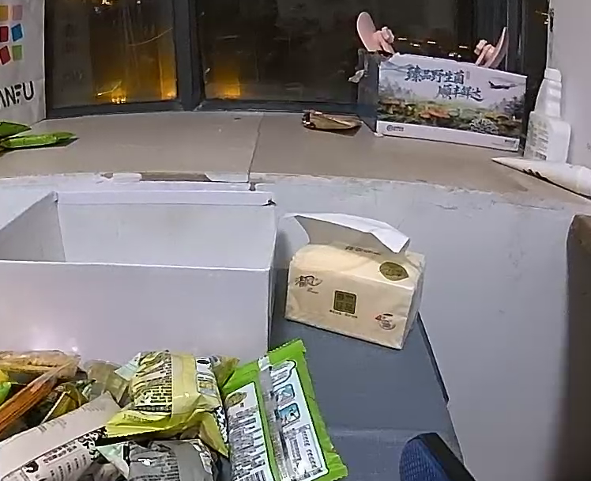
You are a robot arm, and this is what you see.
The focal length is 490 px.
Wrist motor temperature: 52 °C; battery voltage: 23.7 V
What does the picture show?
Packaged snacks, a white box and a pack of tissues sit on a table by a windowsill, with more items along the sill and dark windows behind.
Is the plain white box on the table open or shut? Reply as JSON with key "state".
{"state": "open"}
In this picture, how far from the camera is the tissue pack at pixel (357, 295) in cm?
~49.1 cm.
Tell me which of the surface at (464, 175) and the white box at pixel (124, 299) sits nearer to the lens.
The white box at pixel (124, 299).
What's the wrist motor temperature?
52 °C
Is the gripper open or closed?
Can't tell, no gripper is visible
